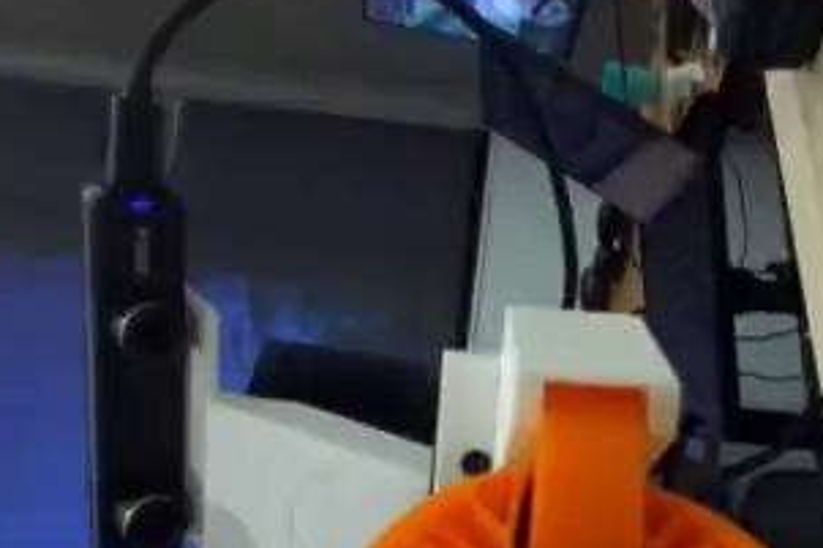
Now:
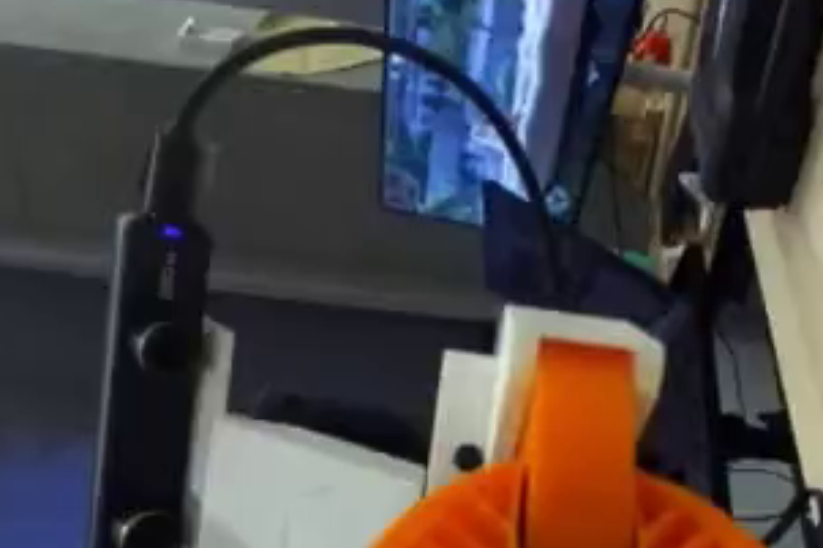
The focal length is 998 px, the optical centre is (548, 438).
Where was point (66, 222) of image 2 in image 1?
[21, 22]
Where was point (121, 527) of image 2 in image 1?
[124, 512]
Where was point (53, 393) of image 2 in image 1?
[28, 213]
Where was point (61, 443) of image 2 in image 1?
[42, 265]
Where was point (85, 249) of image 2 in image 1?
[44, 50]
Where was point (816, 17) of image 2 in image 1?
out of view
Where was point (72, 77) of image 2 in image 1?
out of view
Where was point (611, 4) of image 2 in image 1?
out of view
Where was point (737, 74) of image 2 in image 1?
out of view
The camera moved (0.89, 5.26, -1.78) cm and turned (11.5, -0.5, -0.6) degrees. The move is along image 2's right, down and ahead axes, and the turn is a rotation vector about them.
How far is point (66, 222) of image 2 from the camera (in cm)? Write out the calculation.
In image 1: (21, 22)
Lens distortion: small
With the camera's turn undone = (21, 22) rotated by (-11.5, 0.5, 0.6) degrees = (66, 238)
Shift in y = 238 - 222 = 16 px
Pixels from centre = 238 - 438 = -200 px
Depth = (focal length * move down - pixels from centre * move ahead) / shift = (998 * 5.26 - (-200) * (-1.78)) / 16 = (5249.48 - 356) / 16 = 4893.48 / 16 = 305.8 cm
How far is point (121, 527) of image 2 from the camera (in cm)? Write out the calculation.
In image 1: (124, 512)
Lens distortion: small
With the camera's turn undone = (124, 512) rotated by (-11.5, 0.5, 0.6) degrees = (118, 714)
Shift in y = 714 - 527 = 187 px
Pixels from centre = 714 - 438 = 276 px
Depth = (focal length * move down - pixels from centre * move ahead) / shift = (998 * 5.26 - 276 * (-1.78)) / 187 = (5249.48 - (-491.28)) / 187 = 5740.76 / 187 = 30.7 cm
